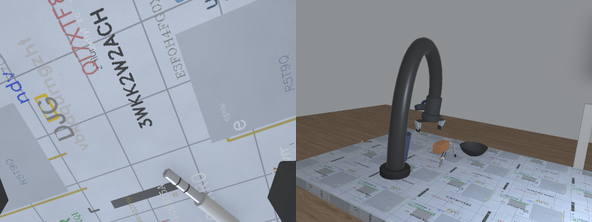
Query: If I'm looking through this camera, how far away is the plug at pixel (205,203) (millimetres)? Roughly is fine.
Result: 148 millimeters
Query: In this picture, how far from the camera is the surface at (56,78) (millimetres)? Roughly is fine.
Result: 127 millimeters
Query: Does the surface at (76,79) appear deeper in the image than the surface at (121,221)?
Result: no
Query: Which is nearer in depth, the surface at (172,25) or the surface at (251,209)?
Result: the surface at (172,25)
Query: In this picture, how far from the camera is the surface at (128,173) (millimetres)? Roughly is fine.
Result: 150 millimeters
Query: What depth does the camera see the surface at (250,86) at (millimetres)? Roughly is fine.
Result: 131 millimeters
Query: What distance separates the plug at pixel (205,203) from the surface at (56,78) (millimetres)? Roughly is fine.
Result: 115 millimeters
